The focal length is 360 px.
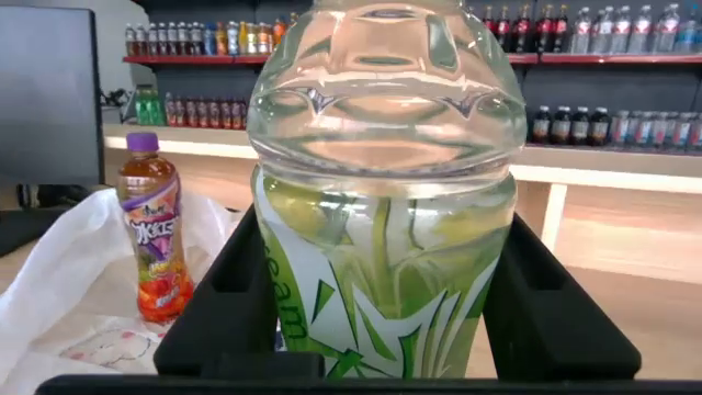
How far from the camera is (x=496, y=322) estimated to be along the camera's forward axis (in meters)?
0.089

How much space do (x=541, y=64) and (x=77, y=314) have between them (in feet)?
6.438

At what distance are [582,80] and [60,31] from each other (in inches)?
79.03

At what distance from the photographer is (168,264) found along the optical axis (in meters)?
0.415

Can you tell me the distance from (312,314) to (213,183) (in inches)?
27.05

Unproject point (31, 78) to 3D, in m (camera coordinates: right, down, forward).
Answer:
(-0.527, -0.193, 0.595)

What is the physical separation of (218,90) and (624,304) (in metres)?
2.232

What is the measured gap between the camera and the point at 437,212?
7.1 centimetres

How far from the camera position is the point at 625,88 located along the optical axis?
5.580 ft

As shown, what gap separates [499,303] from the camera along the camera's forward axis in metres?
0.087

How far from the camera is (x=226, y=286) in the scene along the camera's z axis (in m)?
0.084

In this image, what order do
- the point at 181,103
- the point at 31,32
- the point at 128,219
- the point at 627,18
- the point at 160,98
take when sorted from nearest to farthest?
1. the point at 128,219
2. the point at 31,32
3. the point at 627,18
4. the point at 181,103
5. the point at 160,98

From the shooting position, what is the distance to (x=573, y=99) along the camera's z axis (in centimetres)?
178.4

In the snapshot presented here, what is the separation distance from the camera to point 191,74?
218.1 centimetres

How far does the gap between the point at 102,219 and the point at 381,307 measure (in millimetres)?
507

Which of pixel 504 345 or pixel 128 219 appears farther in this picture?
pixel 128 219

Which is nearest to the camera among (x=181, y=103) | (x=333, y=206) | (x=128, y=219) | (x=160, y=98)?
(x=333, y=206)

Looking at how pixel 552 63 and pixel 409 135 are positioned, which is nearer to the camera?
pixel 409 135

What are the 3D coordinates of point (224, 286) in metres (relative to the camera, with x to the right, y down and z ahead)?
(-0.029, 0.021, 0.083)

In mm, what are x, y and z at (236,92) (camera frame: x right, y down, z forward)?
(-688, -624, 2202)

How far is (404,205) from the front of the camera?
0.231 feet

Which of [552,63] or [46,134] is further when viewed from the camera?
[552,63]
